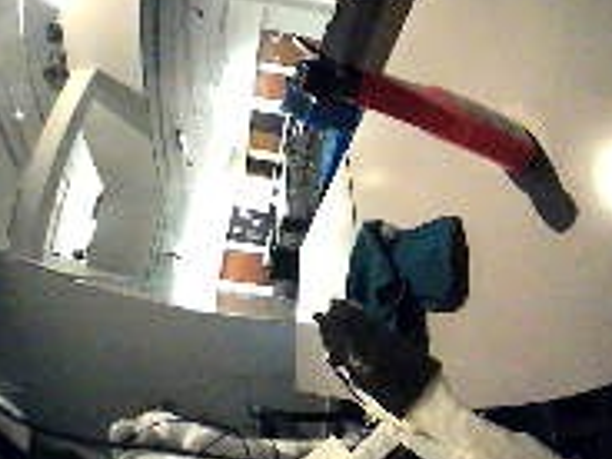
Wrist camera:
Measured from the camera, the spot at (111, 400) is 165.0 cm away.
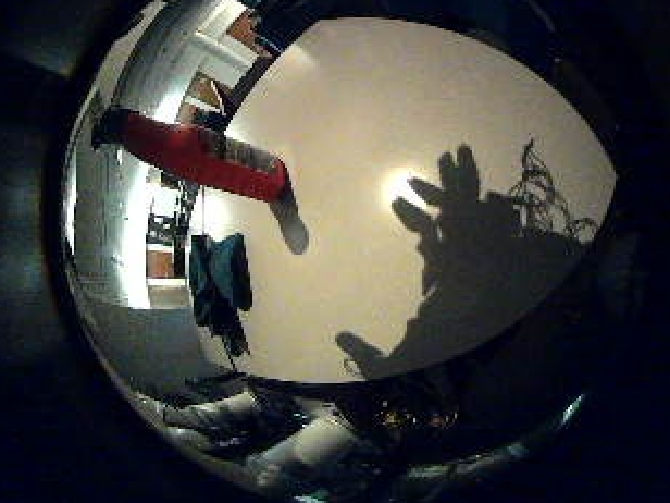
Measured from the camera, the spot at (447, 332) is 10.5 cm away.
